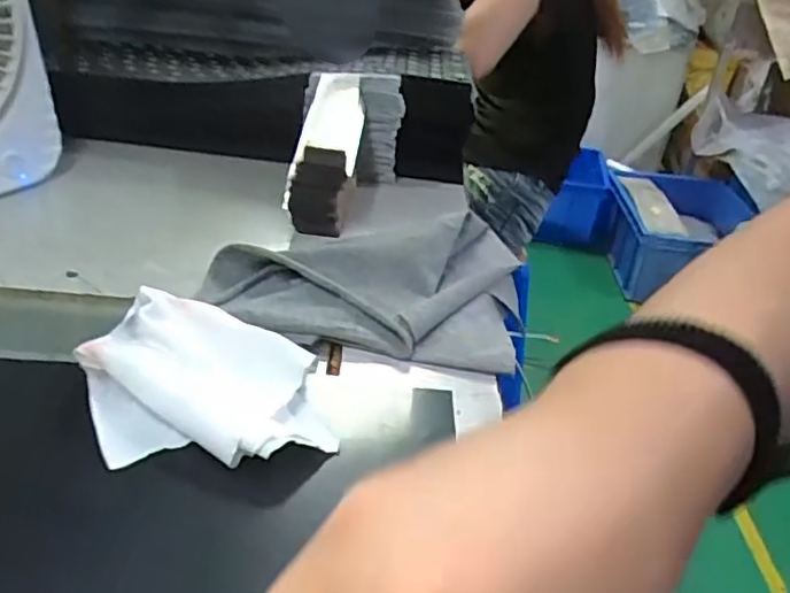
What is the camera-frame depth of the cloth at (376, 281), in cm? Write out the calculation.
Edges: (212, 258), (517, 304)
True size across the line of sight: about 18.6 cm
Size in pixels = sqrt((517 - 212)^2 + (304 - 258)^2) = 308 px
Focal length: about 680 px
Depth = focal length * true size / size in pixels = 680 * 18.6 / 308 = 41.1 cm
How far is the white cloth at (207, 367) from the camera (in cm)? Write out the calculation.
Edges: (76, 357), (316, 357)
True size across the line of sight: about 10.6 cm
Size in pixels = 316 - 76 = 240 px
Depth = focal length * true size / size in pixels = 680 * 10.6 / 240 = 30.0 cm
